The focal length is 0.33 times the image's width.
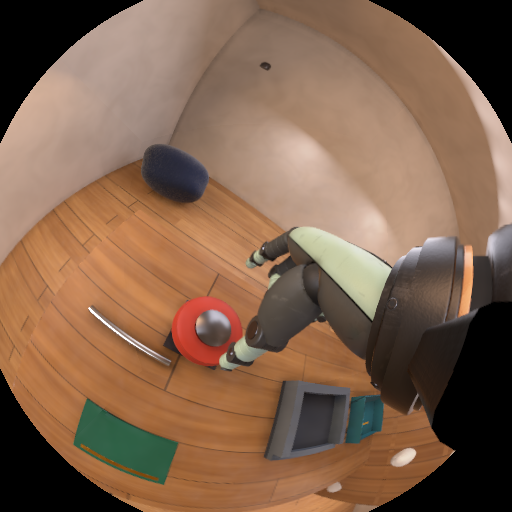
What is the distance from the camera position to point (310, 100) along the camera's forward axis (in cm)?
112.9

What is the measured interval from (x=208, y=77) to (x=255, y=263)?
228.6cm

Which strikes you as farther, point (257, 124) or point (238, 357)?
point (257, 124)

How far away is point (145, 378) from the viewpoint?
0.20 m

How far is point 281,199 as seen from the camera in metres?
2.00

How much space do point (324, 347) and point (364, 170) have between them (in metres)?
1.90

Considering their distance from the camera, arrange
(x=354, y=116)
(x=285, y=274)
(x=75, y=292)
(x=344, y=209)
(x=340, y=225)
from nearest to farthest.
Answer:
(x=285, y=274) → (x=75, y=292) → (x=354, y=116) → (x=344, y=209) → (x=340, y=225)

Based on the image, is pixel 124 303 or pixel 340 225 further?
pixel 340 225

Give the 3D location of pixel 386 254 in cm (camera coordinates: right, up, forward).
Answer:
(202.7, 2.3, 206.9)

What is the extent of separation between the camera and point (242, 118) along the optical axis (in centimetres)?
141.7

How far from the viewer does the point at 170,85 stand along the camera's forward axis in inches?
34.62

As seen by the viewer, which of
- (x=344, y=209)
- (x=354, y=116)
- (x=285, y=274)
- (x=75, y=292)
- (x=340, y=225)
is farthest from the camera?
(x=340, y=225)

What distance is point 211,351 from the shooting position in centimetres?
22.3

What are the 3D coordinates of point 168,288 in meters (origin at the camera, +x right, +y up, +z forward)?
(-0.186, -0.069, 0.320)

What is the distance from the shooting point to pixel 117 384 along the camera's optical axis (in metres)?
0.16

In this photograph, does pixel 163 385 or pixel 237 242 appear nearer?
pixel 163 385

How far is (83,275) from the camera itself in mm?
209

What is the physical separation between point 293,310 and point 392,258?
295.0 centimetres

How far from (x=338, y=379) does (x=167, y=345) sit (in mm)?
558

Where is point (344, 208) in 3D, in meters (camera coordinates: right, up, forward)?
(1.106, 0.593, 1.848)

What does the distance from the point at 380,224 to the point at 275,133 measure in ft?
5.76

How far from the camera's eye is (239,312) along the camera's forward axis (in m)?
0.39

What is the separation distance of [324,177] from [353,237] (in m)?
0.95
